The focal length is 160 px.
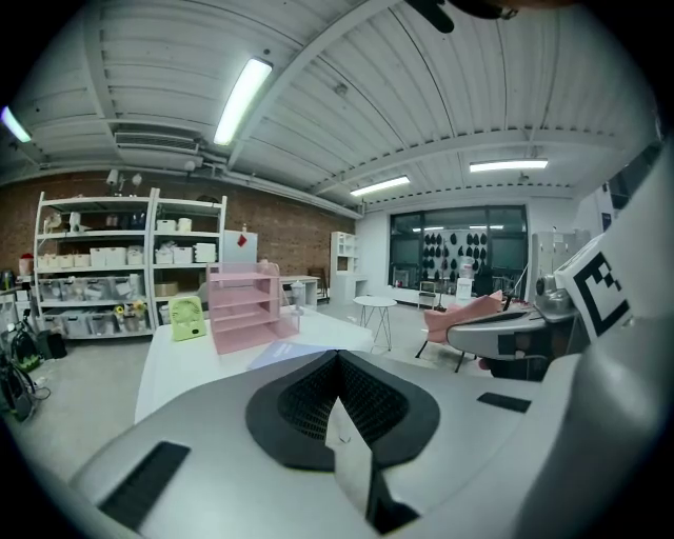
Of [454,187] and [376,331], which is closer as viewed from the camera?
[376,331]

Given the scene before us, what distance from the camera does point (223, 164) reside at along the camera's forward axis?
1.971 meters

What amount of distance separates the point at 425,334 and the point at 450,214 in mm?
3063

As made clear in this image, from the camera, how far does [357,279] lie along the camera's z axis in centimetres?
424.2

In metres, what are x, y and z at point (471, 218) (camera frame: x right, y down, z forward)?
(3.278, -1.282, 3.040)

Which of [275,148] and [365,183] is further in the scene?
[365,183]

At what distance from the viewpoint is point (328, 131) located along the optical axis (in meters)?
1.767

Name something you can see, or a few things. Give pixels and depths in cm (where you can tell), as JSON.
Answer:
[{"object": "organizer", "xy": [244, 306]}, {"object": "fan", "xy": [186, 317]}, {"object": "table", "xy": [170, 380]}, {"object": "notebook", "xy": [276, 355], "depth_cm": 45.0}]

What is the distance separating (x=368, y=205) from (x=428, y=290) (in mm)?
2912

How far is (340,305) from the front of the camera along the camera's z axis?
388.5 centimetres

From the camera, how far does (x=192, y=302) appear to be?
51.6 cm

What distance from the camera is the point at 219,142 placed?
133.1 cm

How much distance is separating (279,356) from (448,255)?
4.289 meters

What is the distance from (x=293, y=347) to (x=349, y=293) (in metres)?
3.595

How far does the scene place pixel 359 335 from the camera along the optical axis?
0.633 m

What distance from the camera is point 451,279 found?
3.413m

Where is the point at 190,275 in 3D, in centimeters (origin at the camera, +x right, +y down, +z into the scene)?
(-229.0, 5.7, 202.1)

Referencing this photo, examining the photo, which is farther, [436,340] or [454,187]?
[454,187]
